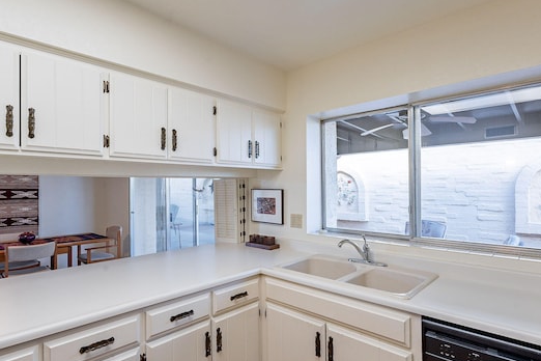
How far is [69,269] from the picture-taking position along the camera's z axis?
5.83ft

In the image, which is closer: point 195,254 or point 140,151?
point 140,151

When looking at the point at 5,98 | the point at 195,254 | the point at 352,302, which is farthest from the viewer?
the point at 195,254

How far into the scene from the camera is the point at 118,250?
9.43 ft

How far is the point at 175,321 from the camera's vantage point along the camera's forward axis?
1466 millimetres

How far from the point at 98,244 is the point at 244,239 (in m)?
1.81

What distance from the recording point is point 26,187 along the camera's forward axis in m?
3.36

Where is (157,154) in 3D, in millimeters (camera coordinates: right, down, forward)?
(-691, -159, 1748)

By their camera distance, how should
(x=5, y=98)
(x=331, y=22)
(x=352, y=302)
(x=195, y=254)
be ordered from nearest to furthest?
(x=5, y=98)
(x=352, y=302)
(x=331, y=22)
(x=195, y=254)

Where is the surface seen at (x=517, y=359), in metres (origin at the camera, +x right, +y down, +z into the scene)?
(0.93, 0.68, 1.18)

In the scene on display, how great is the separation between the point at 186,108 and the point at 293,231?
135 centimetres

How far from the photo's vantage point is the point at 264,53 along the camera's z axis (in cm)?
229

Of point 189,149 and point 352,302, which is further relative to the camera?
point 189,149

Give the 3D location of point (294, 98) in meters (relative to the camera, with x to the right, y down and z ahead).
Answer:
(0.20, -0.71, 2.61)

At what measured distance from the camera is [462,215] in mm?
2000

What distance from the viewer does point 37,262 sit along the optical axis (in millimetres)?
2880

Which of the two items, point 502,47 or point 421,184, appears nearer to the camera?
point 502,47

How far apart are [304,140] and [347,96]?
1.60 feet

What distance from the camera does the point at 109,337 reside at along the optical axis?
4.04ft

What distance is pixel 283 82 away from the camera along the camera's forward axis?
264 centimetres

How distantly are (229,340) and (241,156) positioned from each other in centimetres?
127

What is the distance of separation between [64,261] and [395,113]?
3.73m

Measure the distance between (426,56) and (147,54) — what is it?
170 centimetres
